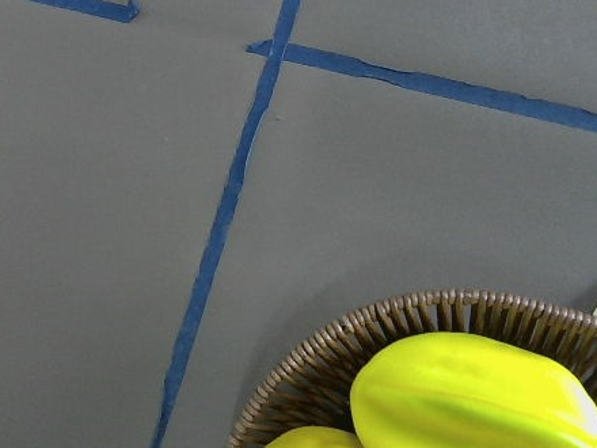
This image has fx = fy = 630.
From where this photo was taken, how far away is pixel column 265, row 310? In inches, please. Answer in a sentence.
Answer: Judging by eye, pixel column 265, row 310 is 13.3 inches from the camera.
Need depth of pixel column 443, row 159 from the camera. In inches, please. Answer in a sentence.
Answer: The camera's distance to pixel column 443, row 159 comes out to 13.0 inches.
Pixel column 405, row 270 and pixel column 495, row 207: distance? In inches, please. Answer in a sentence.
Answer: Measured point to point, pixel column 405, row 270 and pixel column 495, row 207 are 2.2 inches apart.
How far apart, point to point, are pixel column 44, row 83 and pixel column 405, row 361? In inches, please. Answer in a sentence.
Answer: The estimated distance from pixel column 405, row 361 to pixel column 44, row 83 is 10.4 inches.
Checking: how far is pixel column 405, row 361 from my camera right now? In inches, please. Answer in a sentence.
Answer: The camera is separated from pixel column 405, row 361 by 10.5 inches.
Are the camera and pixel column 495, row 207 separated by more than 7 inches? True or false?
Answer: true
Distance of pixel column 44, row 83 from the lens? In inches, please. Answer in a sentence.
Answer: Pixel column 44, row 83 appears at a camera distance of 14.5 inches.
